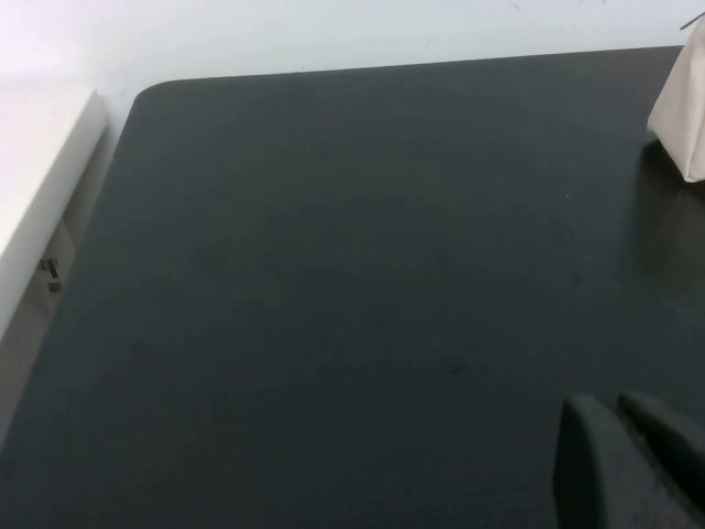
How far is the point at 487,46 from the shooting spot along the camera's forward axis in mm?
586

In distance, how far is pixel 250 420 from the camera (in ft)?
0.994

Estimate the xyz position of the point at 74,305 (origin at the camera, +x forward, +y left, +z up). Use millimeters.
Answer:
(367, 150, -18)

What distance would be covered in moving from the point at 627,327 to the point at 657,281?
41 millimetres

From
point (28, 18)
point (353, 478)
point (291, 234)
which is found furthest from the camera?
point (28, 18)

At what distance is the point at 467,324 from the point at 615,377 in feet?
0.238

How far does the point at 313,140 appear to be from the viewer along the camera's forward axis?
48.9cm

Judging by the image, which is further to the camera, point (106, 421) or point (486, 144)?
point (486, 144)

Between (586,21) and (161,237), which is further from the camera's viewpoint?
(586,21)

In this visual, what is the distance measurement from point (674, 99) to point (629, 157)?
0.144ft

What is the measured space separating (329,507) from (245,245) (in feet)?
0.591

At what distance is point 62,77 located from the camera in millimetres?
590

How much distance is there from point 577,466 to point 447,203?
1.076 ft

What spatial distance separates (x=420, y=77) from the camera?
55.6 centimetres

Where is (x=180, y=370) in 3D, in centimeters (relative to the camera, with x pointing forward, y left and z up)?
(32.7, 8.3, -4.8)

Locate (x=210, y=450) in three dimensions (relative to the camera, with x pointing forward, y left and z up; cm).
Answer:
(29.3, 6.0, -7.8)

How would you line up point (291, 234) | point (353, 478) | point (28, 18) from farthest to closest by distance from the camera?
point (28, 18)
point (291, 234)
point (353, 478)

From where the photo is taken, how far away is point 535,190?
1.389ft

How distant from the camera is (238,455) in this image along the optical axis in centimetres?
28.9

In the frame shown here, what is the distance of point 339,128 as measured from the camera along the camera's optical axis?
1.643 ft

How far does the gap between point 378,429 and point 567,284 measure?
0.446 ft

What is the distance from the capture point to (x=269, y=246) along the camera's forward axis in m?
0.397

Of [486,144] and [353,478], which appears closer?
[353,478]
